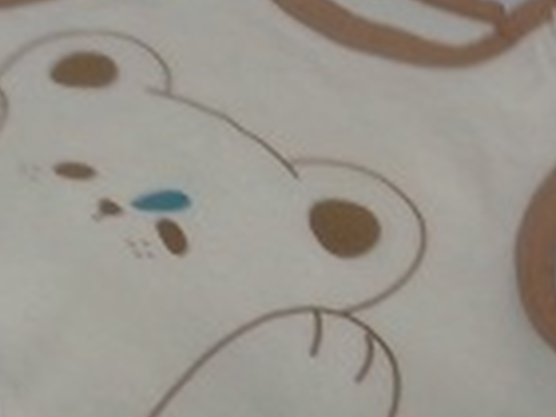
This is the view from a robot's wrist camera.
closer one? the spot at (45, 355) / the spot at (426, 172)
For the spot at (45, 355) versus the spot at (426, 172), closer to the camera is the spot at (45, 355).
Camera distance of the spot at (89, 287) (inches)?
The depth of the spot at (89, 287) is 9.0 in.
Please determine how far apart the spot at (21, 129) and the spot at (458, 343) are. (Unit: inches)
As the crow flies, the spot at (21, 129) to the spot at (458, 343) is 6.0 in.
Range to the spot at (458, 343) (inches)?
By my estimate, the spot at (458, 343) is 8.6 in from the camera.
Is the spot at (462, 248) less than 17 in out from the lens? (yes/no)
yes
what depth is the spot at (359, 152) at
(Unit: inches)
The range from the camera to the spot at (359, 152) is 10.7 in.
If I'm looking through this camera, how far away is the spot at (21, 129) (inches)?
Relative to the camera, the spot at (21, 129) sits at a depth of 10.8 in.
